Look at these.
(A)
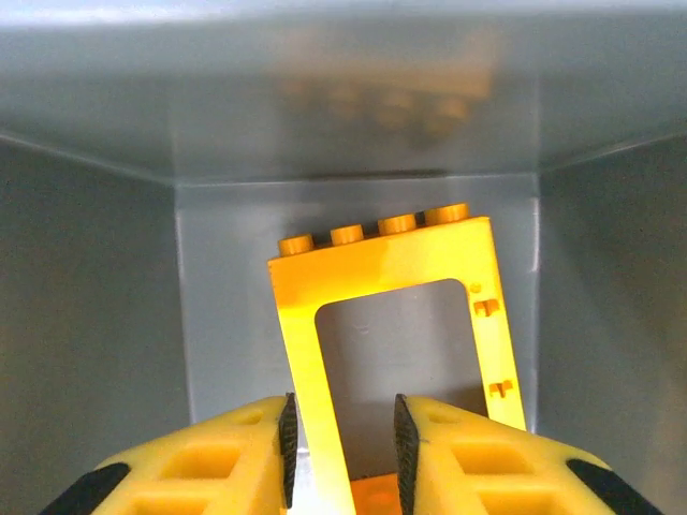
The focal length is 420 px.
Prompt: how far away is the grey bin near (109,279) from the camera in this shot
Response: 0.110m

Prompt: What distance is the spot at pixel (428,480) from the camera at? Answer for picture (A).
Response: 0.062m

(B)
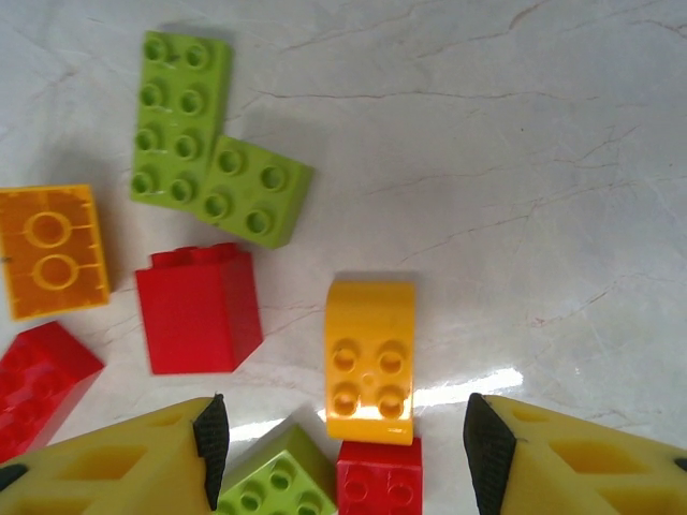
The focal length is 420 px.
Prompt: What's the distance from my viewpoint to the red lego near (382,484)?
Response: 0.155m

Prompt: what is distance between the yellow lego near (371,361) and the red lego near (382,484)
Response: 0.048m

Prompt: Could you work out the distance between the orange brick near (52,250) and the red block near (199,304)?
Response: 0.064m

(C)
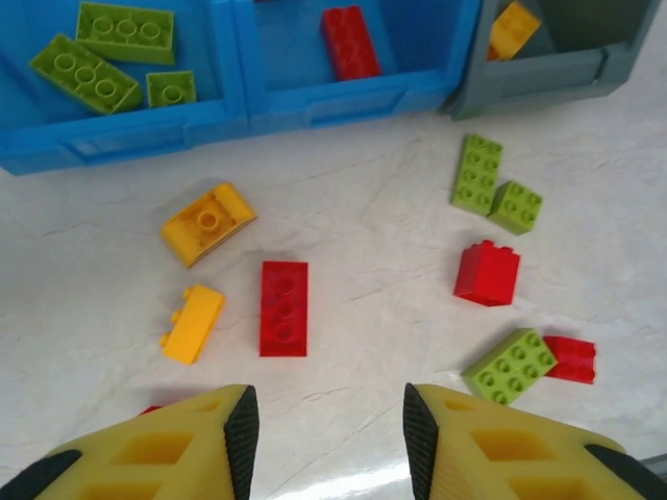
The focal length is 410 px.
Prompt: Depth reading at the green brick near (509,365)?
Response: 0.293m

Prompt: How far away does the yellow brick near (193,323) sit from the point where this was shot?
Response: 0.254m

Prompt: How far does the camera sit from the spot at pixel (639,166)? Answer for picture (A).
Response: 0.100m

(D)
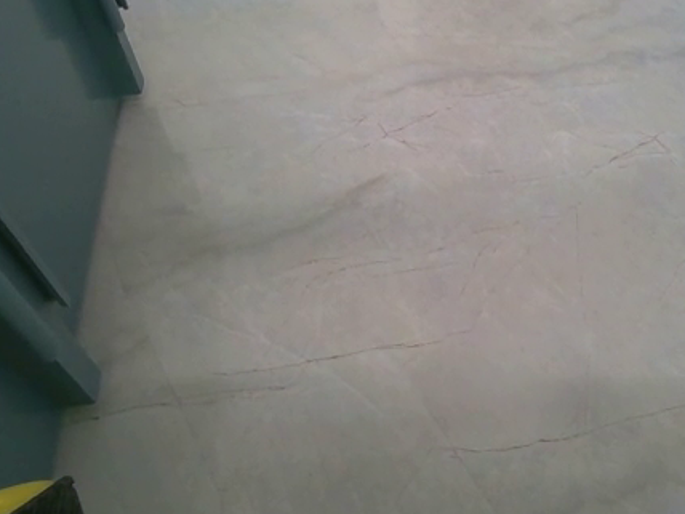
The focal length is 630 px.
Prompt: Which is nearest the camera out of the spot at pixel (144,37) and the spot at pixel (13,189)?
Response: the spot at pixel (13,189)

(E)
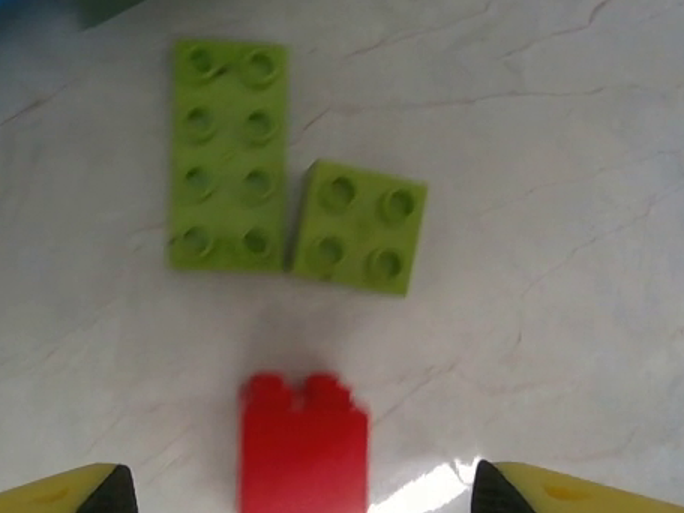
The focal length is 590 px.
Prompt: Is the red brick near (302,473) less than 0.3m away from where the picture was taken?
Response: yes

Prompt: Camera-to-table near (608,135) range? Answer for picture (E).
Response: 0.194m

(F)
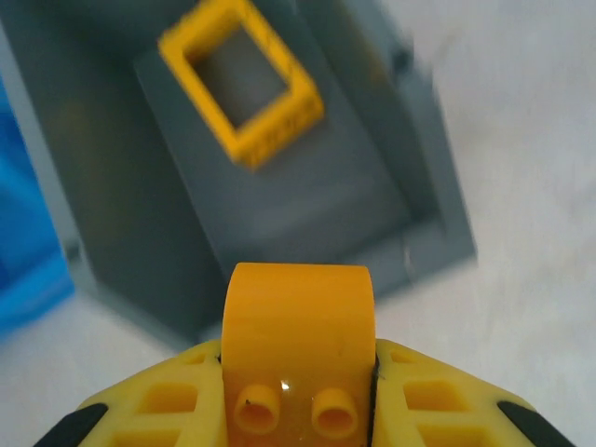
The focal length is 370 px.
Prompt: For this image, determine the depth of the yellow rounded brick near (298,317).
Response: 0.072m

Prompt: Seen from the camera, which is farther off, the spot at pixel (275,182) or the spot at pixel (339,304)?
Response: the spot at pixel (275,182)

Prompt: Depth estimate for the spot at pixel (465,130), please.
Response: 0.223m

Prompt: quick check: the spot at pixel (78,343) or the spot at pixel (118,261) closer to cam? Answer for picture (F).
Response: the spot at pixel (118,261)

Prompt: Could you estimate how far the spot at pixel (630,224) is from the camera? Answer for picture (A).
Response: 0.102m

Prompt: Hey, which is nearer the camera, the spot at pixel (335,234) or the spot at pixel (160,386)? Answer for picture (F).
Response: the spot at pixel (160,386)

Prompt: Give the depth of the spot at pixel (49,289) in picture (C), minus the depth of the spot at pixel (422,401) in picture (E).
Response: 0.092m

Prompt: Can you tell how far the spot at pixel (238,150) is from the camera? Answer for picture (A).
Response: 0.102m

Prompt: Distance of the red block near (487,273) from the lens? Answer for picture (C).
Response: 0.294m

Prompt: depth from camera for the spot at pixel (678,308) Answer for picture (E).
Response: 0.198m

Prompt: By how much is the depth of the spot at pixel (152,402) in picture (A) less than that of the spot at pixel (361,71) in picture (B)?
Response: 0.025m

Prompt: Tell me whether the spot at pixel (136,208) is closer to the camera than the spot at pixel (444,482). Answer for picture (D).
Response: no

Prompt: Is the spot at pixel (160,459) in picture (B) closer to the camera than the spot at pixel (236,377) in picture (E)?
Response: yes

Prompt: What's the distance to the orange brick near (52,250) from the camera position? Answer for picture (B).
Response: 0.156m

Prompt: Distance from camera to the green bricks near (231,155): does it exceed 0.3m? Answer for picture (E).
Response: no

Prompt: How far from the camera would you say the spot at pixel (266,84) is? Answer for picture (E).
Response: 0.160m

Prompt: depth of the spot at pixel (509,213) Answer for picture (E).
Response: 0.187m

